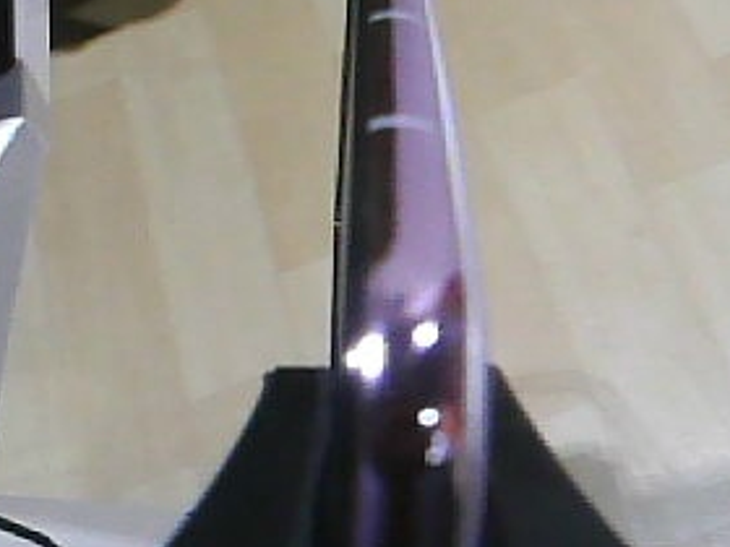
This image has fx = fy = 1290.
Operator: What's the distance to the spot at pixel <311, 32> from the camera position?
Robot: The spot at pixel <311, 32> appears at a camera distance of 1.46 metres.
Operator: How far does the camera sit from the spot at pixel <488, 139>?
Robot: The spot at pixel <488, 139> lies at roughly 1.34 metres from the camera.
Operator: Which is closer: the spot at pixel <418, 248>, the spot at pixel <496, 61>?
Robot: The spot at pixel <418, 248> and the spot at pixel <496, 61> differ in depth, and the closer of them is the spot at pixel <418, 248>.
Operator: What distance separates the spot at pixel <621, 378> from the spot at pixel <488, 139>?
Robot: Going straight from the spot at pixel <621, 378> to the spot at pixel <488, 139> covers 0.30 metres.
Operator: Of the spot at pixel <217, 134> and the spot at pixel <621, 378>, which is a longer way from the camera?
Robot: Checking the spot at pixel <217, 134> against the spot at pixel <621, 378>, the farther from the camera turns out to be the spot at pixel <217, 134>.
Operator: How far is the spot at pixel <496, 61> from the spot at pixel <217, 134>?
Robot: The distance from the spot at pixel <496, 61> to the spot at pixel <217, 134> is 0.32 metres.
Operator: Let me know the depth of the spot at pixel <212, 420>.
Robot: The estimated depth of the spot at pixel <212, 420> from the camera is 1.28 metres.
